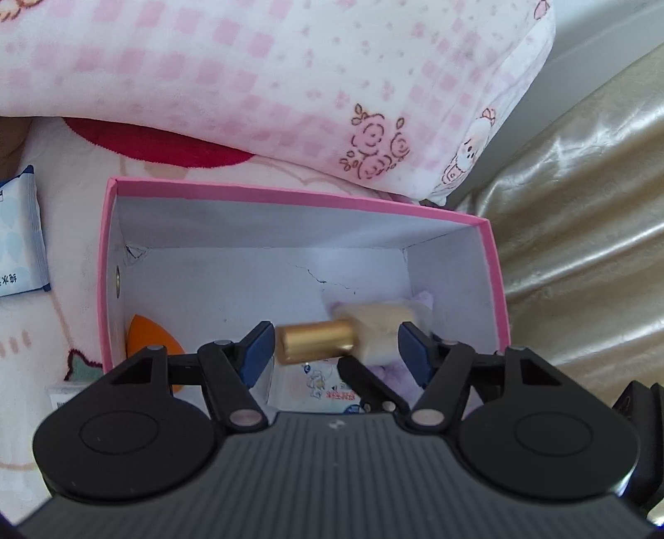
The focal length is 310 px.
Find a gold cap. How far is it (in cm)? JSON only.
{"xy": [303, 343], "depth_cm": 14.1}
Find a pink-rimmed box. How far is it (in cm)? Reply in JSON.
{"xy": [208, 261], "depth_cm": 22.0}
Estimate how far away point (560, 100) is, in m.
0.526
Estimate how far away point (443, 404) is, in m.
0.062
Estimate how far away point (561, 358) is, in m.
0.478
